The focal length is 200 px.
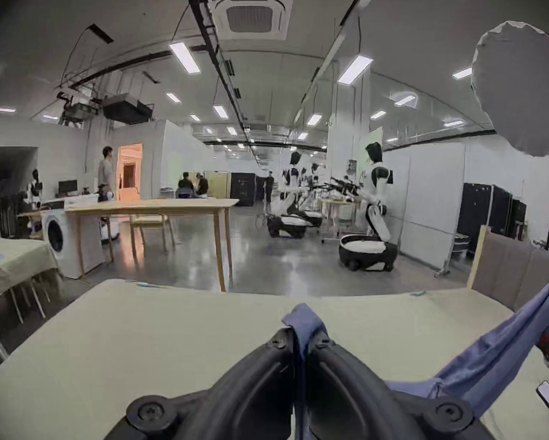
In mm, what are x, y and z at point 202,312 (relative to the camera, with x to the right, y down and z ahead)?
(-261, 319, 651)

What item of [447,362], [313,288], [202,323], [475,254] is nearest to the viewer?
[447,362]

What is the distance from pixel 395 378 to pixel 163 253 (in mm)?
2948

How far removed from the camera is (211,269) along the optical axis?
2226mm

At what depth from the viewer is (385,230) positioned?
7.330ft

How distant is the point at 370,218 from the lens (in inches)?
88.67

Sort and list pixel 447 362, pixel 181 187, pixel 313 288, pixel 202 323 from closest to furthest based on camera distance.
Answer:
pixel 447 362, pixel 202 323, pixel 313 288, pixel 181 187

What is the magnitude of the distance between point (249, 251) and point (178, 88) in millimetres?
7412

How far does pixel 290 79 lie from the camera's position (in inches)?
249.90

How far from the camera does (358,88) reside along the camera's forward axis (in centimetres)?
504.6

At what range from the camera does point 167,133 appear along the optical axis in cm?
586.8

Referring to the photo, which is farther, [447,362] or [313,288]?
[313,288]

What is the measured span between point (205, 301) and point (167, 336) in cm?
23.6

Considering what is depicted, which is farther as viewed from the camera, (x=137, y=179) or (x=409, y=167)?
(x=137, y=179)

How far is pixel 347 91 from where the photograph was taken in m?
5.110

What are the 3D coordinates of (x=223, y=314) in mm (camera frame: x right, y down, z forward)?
(-187, 323, 655)

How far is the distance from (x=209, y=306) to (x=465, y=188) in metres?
4.739

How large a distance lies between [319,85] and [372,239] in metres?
6.026

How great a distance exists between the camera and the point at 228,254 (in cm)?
219.5

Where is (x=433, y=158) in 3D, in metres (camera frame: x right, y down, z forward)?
(2.173, -0.932, 2.198)

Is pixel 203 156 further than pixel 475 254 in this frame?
Yes

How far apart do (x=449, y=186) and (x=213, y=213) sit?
9.040 feet

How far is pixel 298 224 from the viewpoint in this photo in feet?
11.678
